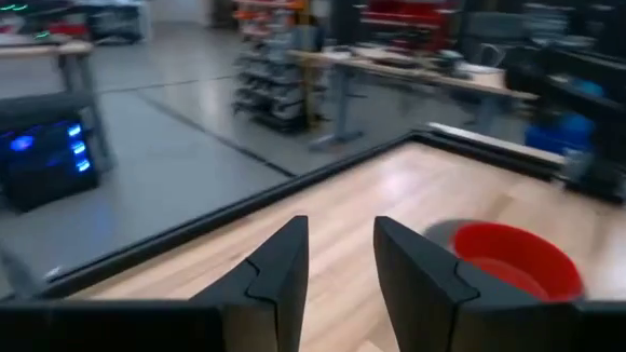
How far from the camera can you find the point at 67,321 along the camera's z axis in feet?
0.112

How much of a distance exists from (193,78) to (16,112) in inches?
127.48

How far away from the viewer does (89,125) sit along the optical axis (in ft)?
7.605

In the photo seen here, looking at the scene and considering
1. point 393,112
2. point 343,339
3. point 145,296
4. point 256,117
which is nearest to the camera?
point 343,339

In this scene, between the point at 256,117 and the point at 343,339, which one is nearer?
the point at 343,339

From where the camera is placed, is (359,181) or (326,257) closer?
(326,257)

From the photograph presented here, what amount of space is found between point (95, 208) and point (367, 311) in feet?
7.085

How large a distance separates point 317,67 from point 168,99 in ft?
6.426

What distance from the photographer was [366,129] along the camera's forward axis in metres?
3.599

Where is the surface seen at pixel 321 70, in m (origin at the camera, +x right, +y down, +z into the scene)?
(0.079, -1.039, 3.445)

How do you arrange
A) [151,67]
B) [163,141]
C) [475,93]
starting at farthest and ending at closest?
1. [151,67]
2. [163,141]
3. [475,93]

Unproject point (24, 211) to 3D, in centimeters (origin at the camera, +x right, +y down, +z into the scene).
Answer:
(-168.0, 20.4, 200.6)

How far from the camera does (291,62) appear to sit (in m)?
3.015

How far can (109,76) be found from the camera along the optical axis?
4.475 meters

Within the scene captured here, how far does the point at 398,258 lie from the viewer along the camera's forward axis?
0.275 ft

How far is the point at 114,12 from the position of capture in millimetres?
5056

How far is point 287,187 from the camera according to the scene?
0.585m

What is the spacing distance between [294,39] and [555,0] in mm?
2616

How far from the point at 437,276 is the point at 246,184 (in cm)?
241.9

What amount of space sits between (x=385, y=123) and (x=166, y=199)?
8.045 feet

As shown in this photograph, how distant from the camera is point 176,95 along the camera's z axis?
4283mm

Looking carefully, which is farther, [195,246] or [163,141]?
[163,141]

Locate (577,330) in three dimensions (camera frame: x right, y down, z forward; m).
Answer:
(0.027, 0.016, 0.035)
